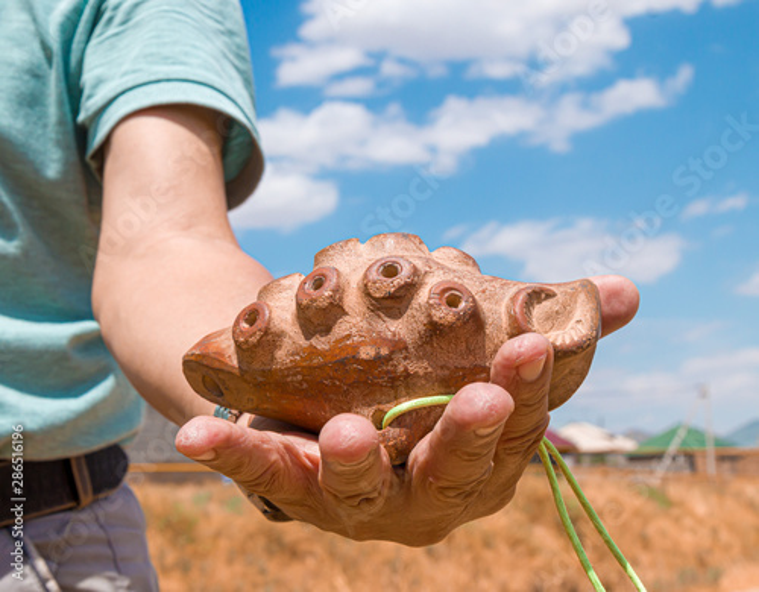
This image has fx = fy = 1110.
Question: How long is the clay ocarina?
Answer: 155 mm

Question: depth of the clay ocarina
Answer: 408 mm

